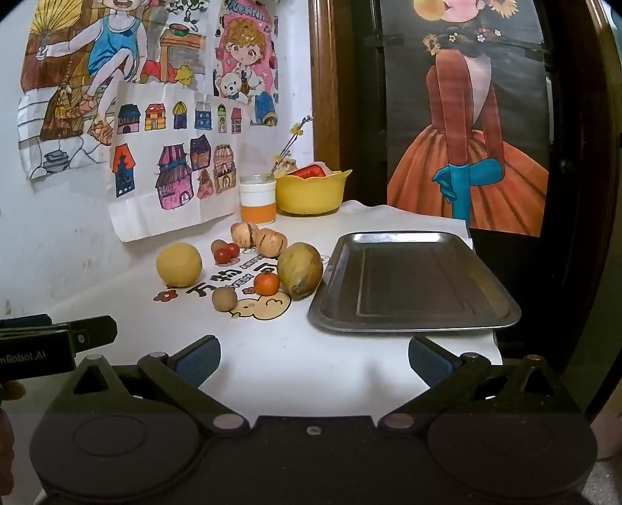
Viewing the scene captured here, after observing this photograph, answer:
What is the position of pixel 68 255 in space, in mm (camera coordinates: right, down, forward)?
(-342, -17, 296)

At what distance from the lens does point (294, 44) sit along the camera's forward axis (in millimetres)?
685

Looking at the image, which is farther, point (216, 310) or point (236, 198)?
point (236, 198)

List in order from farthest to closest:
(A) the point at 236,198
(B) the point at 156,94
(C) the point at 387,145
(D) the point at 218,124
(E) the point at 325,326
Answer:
(C) the point at 387,145
(A) the point at 236,198
(D) the point at 218,124
(B) the point at 156,94
(E) the point at 325,326

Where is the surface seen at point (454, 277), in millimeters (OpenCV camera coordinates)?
(177, 12, 338)

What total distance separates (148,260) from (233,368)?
0.317 metres

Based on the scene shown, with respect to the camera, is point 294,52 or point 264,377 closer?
point 264,377

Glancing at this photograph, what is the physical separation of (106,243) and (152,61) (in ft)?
1.032

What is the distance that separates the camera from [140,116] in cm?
35.6

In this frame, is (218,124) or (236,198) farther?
(236,198)

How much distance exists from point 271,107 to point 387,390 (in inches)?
28.81

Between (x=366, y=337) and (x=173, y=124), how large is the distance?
450 millimetres

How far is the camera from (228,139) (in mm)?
561

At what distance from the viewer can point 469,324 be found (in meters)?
0.225

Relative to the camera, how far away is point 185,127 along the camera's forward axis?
43.6 cm

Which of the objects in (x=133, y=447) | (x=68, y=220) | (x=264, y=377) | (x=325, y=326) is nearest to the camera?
(x=133, y=447)

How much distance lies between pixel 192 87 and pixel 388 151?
689 mm

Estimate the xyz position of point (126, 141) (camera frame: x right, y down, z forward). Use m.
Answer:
(-0.289, -0.196, 0.349)

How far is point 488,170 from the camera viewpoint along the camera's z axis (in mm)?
813

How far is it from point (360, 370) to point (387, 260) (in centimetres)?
23.1

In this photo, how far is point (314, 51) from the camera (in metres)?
0.676

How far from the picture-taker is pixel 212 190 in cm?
53.6

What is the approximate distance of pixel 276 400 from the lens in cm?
18.2
